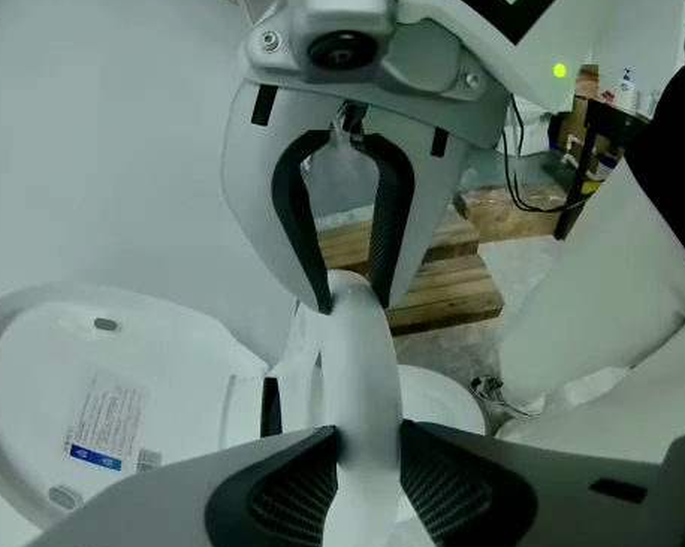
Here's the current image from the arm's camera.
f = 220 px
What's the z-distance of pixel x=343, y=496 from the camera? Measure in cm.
7.1 centimeters
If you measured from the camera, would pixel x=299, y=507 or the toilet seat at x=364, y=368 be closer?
Pixel x=299, y=507
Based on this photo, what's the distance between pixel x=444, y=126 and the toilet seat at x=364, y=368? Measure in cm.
10.7 centimeters
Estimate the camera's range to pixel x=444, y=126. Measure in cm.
7.7 centimeters
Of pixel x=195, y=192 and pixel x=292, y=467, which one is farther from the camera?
Pixel x=195, y=192
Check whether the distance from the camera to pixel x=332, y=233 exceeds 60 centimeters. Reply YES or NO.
YES
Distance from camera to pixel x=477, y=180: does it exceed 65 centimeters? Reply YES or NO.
YES
